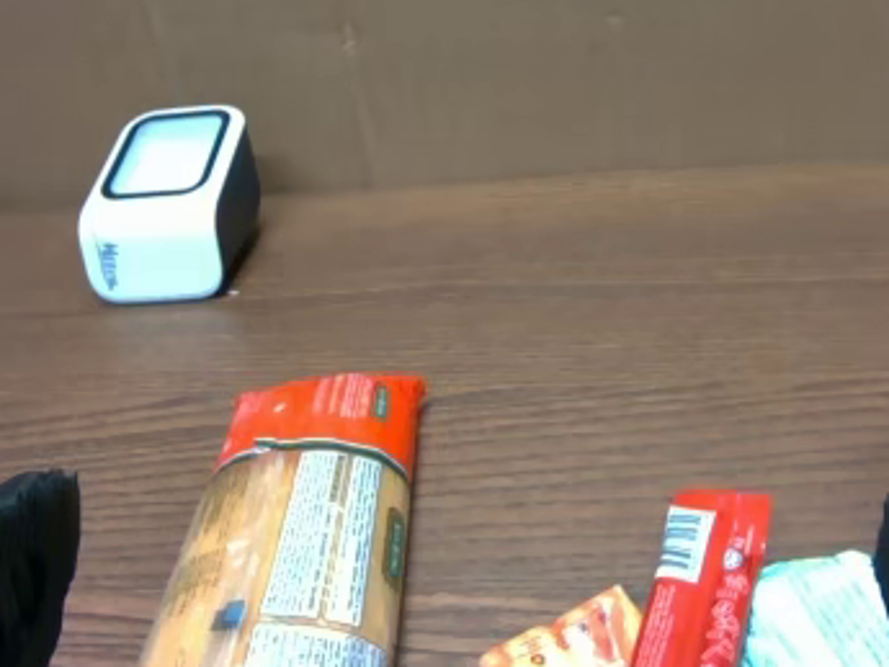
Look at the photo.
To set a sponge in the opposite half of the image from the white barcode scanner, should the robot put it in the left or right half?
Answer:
right
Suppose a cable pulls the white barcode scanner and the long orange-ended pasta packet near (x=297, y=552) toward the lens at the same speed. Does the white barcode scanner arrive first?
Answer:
no
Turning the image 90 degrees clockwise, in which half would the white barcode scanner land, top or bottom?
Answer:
top
